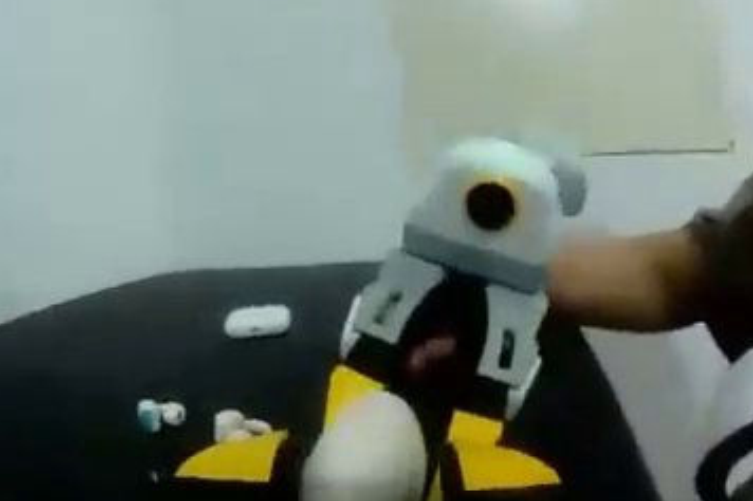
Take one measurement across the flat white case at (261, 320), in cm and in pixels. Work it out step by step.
Real size ≈ 6.0 cm
Opposite edges: (222, 324), (290, 318)
Size in pixels = √((290 − 222)² + (324 − 318)²) = 68 px
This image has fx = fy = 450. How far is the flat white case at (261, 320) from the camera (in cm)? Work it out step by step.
Depth = focal length × real size ÷ size in pixels = 450 × 6.0 ÷ 68 = 39.7 cm
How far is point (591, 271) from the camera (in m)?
0.301
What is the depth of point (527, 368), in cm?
18.1
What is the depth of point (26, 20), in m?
0.451
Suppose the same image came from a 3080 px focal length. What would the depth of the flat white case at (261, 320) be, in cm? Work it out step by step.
Depth = focal length × real size ÷ size in pixels = 3080 × 6.0 ÷ 68 = 271.8 cm
